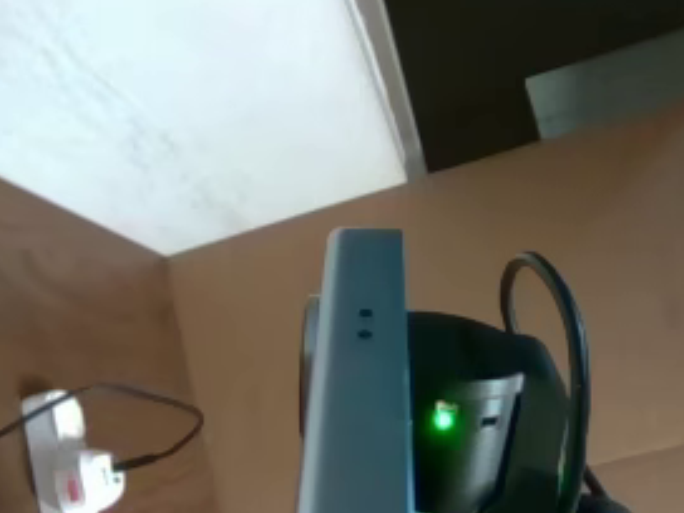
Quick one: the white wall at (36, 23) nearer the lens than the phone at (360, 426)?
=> No.
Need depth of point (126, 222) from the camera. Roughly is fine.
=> Roughly 98 centimetres from the viewpoint.
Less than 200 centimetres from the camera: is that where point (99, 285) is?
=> Yes.
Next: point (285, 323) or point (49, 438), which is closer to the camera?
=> Point (49, 438), I think.
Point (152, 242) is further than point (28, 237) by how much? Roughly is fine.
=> That's about 28 centimetres.
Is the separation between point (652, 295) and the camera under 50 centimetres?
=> No.
